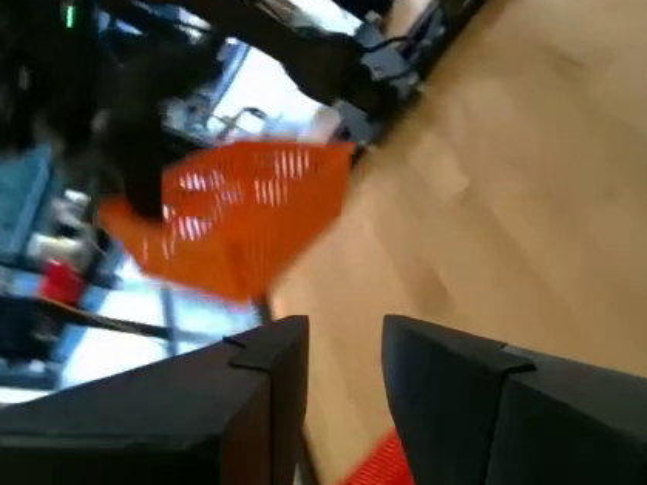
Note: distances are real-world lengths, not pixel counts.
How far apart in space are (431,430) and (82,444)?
5.9 centimetres

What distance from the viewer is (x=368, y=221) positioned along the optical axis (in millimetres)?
735

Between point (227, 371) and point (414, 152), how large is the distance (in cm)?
66.7

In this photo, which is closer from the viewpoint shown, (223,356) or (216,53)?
(223,356)

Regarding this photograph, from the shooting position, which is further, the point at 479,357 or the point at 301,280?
the point at 301,280

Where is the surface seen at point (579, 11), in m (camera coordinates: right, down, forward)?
(0.279, -0.252, 0.558)

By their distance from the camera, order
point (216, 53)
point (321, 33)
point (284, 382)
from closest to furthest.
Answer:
point (284, 382)
point (216, 53)
point (321, 33)

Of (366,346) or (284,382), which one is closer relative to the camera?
(284,382)

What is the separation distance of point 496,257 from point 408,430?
19.42 inches

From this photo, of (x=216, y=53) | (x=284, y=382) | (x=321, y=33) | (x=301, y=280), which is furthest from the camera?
(x=301, y=280)

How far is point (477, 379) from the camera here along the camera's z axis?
0.235 ft

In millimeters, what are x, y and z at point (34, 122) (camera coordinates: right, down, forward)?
(-192, -80, 322)

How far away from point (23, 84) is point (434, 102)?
530 millimetres

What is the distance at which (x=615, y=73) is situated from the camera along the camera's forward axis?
1.665 ft

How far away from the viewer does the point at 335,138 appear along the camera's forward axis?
785mm

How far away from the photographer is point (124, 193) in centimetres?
33.1

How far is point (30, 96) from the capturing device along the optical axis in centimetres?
31.6

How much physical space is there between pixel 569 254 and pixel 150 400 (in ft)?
1.669

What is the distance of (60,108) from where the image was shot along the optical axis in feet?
1.038

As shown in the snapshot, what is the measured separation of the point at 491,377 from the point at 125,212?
313 millimetres

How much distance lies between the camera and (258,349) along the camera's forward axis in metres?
0.079

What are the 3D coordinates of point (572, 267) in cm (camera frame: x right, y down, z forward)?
(23.7, 2.4, 48.6)

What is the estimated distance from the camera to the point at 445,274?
23.49 inches
